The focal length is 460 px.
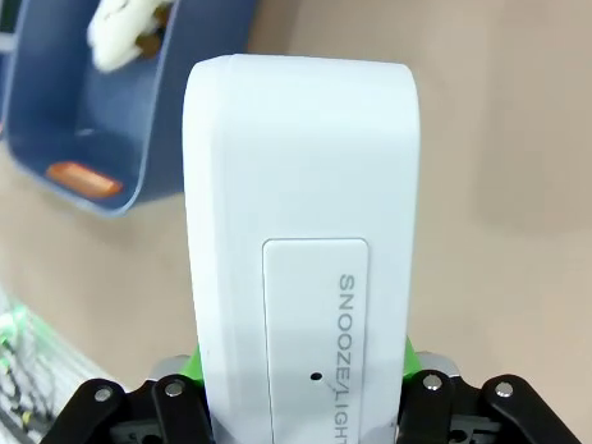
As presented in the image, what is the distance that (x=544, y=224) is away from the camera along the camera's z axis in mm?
266

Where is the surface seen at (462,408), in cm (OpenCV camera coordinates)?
(4.0, 4.6, 10.2)

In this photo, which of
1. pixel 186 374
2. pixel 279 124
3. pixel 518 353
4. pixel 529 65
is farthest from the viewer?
pixel 518 353

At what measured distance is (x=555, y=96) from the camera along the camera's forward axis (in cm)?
25.1

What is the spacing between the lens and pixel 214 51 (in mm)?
302

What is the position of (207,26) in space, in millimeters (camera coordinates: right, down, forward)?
(-60, -128, 284)

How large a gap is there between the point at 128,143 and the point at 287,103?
0.363 m

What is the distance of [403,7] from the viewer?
0.286m

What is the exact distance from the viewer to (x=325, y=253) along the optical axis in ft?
0.295

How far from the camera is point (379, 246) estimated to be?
0.297ft

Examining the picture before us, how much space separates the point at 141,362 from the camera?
0.454m

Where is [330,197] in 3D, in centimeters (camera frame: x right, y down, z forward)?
(0.6, -0.5, 8.7)

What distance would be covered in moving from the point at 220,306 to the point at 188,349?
35.4cm

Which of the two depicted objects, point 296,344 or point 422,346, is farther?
point 422,346

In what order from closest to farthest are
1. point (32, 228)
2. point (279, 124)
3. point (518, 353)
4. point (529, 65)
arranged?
point (279, 124), point (529, 65), point (518, 353), point (32, 228)

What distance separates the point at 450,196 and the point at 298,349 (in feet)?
0.741

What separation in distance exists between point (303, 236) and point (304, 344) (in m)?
0.024

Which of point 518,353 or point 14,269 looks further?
point 14,269

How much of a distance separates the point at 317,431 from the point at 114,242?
393 mm

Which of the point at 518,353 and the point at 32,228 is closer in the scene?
the point at 518,353

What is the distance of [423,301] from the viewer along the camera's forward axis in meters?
0.310

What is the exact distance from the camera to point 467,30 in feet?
0.883

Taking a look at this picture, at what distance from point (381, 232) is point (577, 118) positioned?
0.232m
